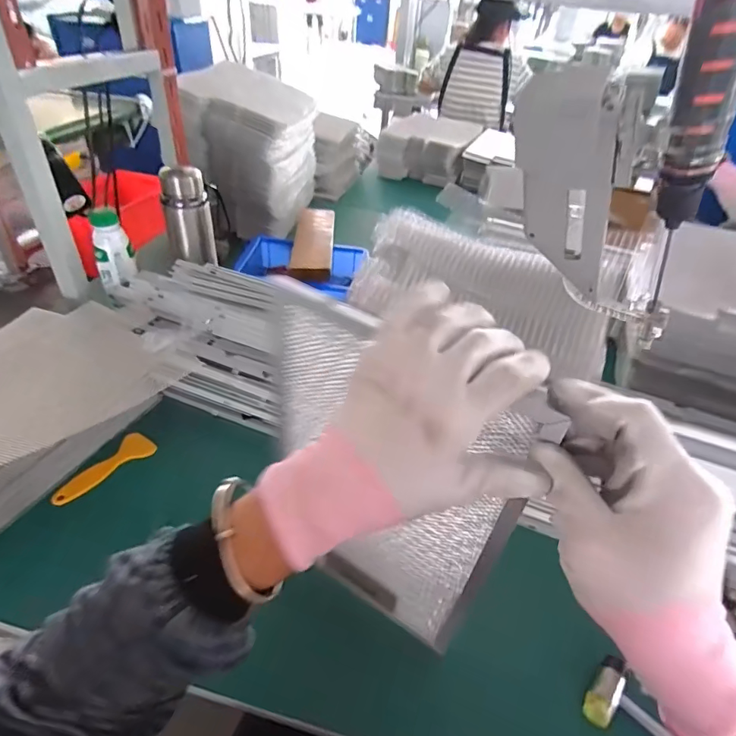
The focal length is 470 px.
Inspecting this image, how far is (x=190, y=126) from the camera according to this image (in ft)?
3.38

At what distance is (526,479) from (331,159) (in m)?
1.51

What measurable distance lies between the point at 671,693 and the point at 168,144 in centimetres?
110.9

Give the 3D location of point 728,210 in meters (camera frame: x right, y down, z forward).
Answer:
(1.030, -0.450, 1.344)

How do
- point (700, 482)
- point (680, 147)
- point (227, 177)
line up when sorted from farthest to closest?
point (227, 177) → point (680, 147) → point (700, 482)

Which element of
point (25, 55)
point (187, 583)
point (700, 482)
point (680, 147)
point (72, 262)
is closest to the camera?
point (700, 482)

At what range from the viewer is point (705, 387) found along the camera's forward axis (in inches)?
29.97

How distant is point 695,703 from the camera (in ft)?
0.64

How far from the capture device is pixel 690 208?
0.34 metres

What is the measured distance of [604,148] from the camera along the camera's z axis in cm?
32.9

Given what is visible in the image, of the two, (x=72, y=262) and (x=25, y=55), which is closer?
(x=25, y=55)

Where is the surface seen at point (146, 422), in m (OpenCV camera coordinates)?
(-0.323, 0.079, 0.686)

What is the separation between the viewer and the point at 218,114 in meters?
1.06

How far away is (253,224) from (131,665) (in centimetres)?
106.5

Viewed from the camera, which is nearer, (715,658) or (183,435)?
(715,658)

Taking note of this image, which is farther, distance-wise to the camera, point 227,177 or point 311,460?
point 227,177

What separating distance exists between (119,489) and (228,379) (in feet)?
0.67

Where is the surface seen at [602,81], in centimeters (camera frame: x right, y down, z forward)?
(14.6, -17.9, 29.4)

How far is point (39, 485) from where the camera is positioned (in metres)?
0.58

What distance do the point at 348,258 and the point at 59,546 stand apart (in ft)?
2.41

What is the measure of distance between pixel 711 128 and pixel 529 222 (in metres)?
0.13

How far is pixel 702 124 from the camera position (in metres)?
0.29

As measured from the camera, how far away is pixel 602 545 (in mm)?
199
